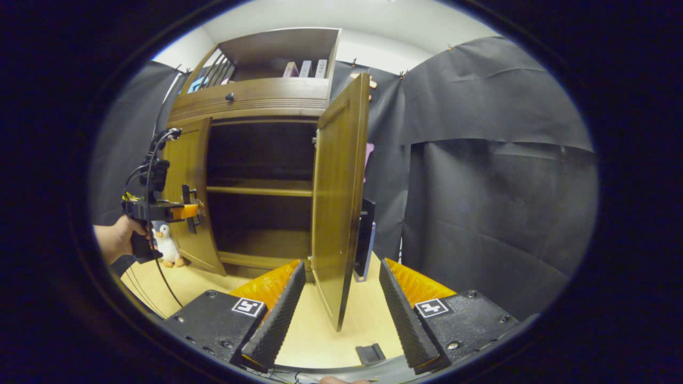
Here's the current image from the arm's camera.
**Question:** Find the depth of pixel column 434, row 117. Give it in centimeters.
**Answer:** 70.5 centimeters

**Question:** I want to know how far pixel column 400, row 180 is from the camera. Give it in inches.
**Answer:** 44.5 inches

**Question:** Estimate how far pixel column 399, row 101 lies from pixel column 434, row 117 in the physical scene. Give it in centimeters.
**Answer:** 49.2 centimeters

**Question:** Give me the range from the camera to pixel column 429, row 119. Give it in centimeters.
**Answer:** 74.2 centimeters

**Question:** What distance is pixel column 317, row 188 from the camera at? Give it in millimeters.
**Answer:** 378 millimeters

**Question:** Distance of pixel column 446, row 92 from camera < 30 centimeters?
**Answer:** No

